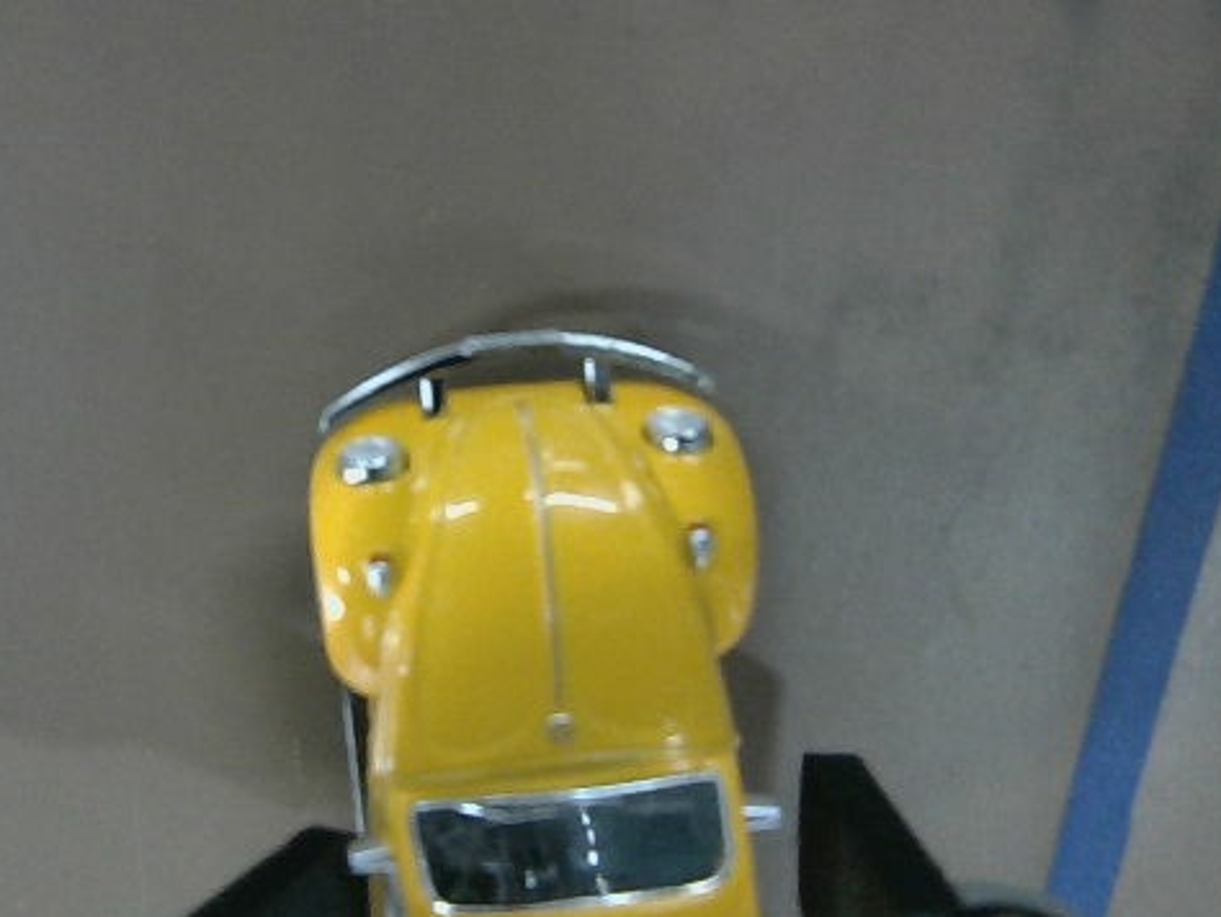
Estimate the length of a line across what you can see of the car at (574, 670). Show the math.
Real span ≈ 3.9 cm
Opposite edges: (338, 674), (720, 668)
Apparent span = √((720 - 338)² + (674 - 668)²) = 382 px
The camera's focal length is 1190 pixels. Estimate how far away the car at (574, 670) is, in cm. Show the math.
Distance from the camera = focal length × real span / apparent span = 1190 × 3.9 / 382 = 12.1 cm
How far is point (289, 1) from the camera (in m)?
0.129
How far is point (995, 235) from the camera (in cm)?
14.3
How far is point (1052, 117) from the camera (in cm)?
14.0
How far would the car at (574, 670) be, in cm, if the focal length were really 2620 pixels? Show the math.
Distance from the camera = focal length × real span / apparent span = 2620 × 3.9 / 382 = 26.7 cm
